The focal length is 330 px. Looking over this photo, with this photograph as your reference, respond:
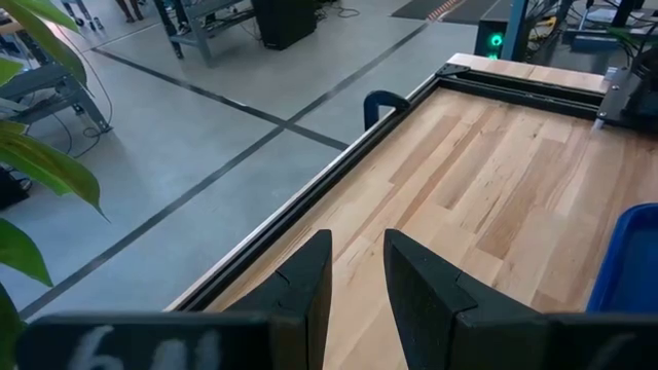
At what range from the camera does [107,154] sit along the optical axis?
2.473m

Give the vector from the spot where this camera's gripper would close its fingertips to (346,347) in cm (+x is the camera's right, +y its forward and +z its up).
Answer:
(0.8, 26.5, -16.1)

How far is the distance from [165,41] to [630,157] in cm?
493.3

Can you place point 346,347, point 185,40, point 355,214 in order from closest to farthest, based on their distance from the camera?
point 346,347, point 355,214, point 185,40

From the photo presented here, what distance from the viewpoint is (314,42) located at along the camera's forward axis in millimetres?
3581

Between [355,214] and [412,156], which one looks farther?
[412,156]

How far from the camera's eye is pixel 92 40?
456.6 centimetres

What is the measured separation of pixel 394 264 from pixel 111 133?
3219mm

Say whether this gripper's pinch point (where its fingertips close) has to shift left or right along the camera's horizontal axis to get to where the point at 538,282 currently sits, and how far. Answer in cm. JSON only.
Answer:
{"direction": "right", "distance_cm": 24.1}

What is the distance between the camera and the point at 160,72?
3.532 meters

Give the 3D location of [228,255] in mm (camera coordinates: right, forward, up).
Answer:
(-147, 477, -96)

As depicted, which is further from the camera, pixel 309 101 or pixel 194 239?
pixel 309 101

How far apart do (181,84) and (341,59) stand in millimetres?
1580

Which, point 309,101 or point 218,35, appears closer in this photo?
point 309,101

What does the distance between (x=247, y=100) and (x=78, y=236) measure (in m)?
1.555

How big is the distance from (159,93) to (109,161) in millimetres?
1048

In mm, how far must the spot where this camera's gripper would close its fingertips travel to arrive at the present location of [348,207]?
424

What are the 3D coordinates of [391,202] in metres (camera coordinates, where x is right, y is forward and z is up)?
(0.094, 0.526, -0.023)

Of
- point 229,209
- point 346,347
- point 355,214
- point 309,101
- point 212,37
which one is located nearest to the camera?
point 346,347

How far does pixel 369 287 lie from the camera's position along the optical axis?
42.6cm

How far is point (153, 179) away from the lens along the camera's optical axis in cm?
216.6

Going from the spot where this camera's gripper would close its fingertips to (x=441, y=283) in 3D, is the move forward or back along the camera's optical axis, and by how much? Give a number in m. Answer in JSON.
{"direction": "back", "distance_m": 0.040}

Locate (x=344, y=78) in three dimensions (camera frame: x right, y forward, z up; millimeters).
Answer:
(117, 2846, 937)

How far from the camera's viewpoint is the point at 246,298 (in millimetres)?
63

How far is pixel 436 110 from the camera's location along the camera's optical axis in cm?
70.0

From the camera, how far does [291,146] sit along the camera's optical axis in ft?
7.250

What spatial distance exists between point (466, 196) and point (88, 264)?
6.319 ft
